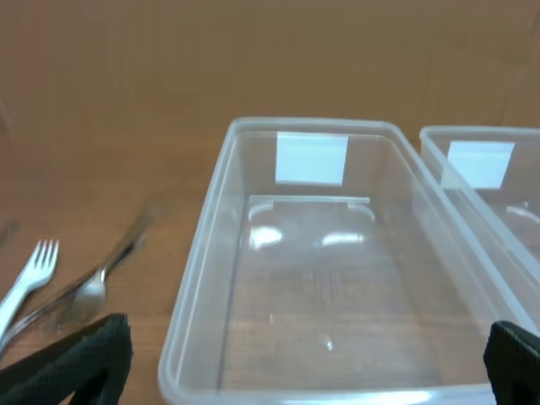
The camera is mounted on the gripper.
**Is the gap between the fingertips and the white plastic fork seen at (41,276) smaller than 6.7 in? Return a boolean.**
false

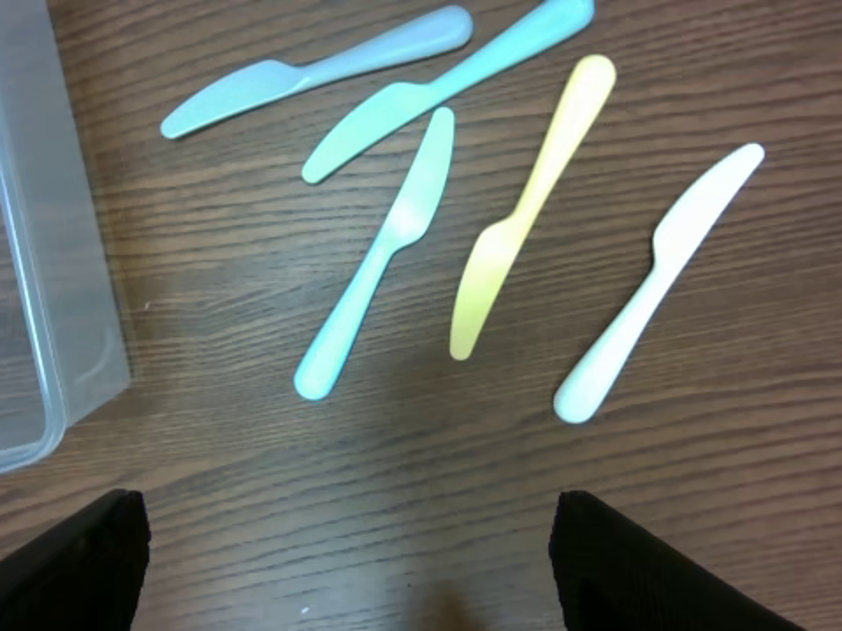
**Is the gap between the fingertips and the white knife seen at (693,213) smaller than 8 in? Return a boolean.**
false

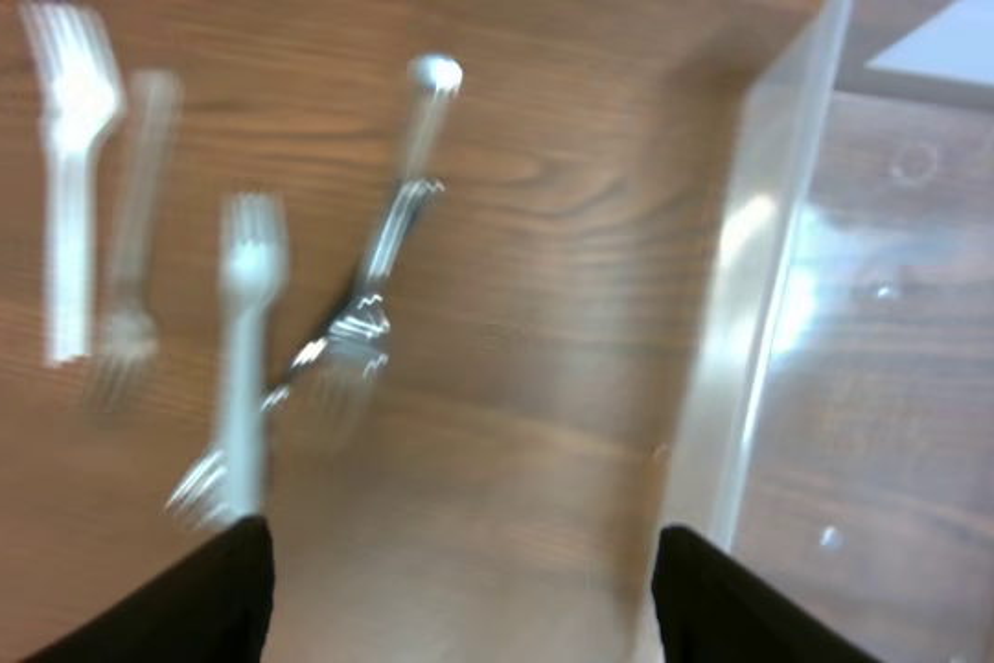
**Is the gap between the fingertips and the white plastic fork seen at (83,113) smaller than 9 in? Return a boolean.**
false

